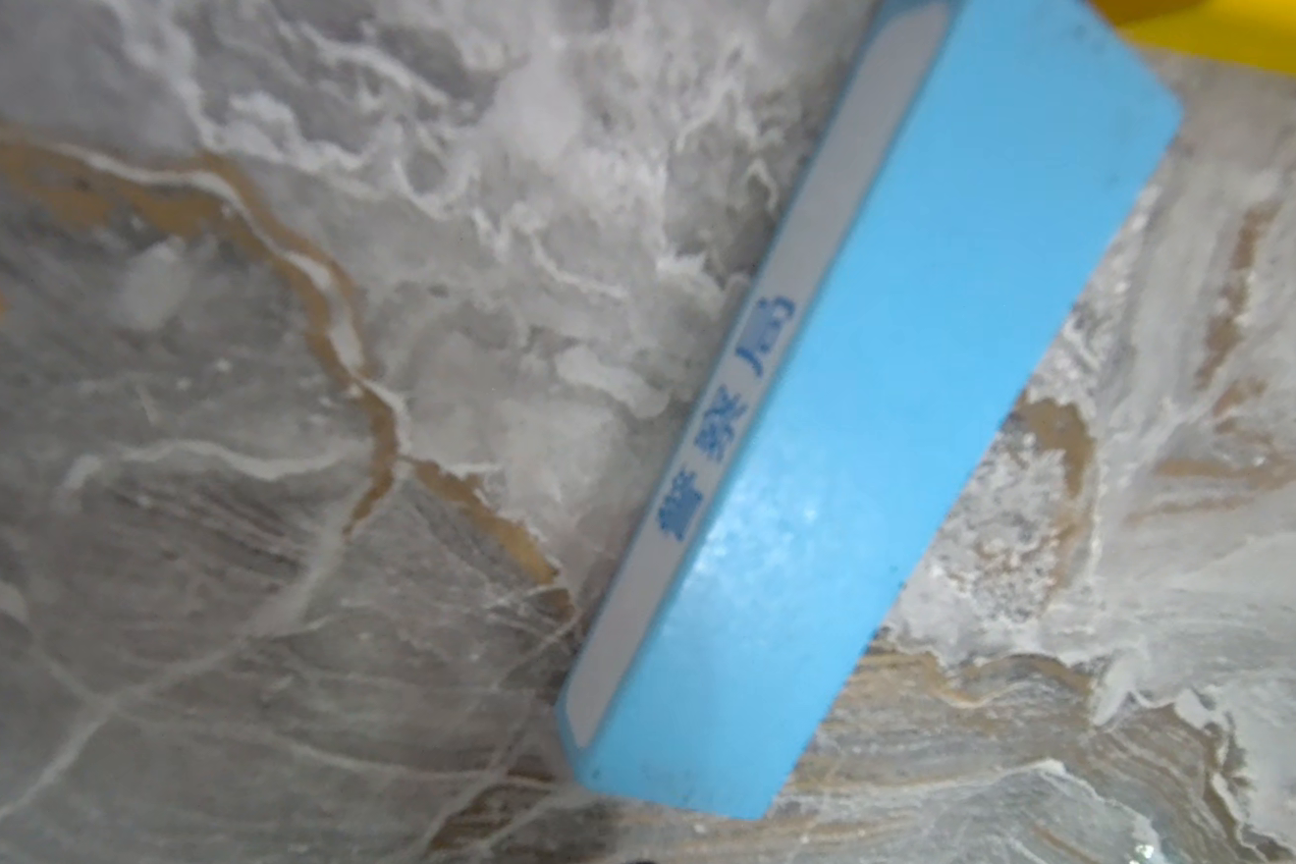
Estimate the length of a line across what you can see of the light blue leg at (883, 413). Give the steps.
Actual size ~ 3.1 cm
Edges: (733, 324), (975, 468)
Apparent size = sqrt((975 - 733)**2 + (468 - 324)**2) = 282 px
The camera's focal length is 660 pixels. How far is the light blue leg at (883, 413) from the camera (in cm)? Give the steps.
Depth = focal length * actual size / apparent size = 660 * 3.1 / 282 = 7.3 cm
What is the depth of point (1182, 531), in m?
0.108
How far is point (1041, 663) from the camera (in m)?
0.112
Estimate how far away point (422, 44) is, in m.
0.057
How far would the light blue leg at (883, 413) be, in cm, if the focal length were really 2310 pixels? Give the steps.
Depth = focal length * actual size / apparent size = 2310 * 3.1 / 282 = 25.4 cm
